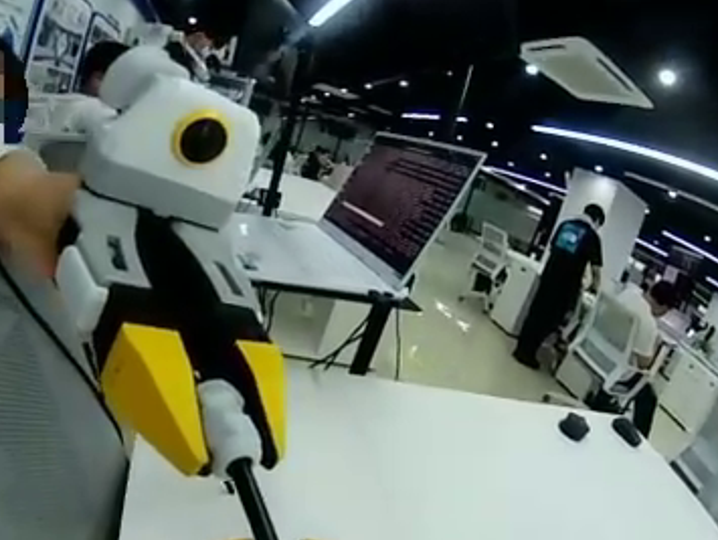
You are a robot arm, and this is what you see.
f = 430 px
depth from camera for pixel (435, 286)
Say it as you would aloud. four thousand seven hundred eighty-two millimetres
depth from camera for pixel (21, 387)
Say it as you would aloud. two hundred nine millimetres
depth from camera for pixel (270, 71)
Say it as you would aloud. one thousand four hundred two millimetres
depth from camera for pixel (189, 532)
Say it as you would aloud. two hundred eighty-seven millimetres
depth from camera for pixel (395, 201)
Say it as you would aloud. seven hundred twenty-four millimetres
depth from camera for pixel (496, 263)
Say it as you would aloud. four thousand five hundred seventy-four millimetres
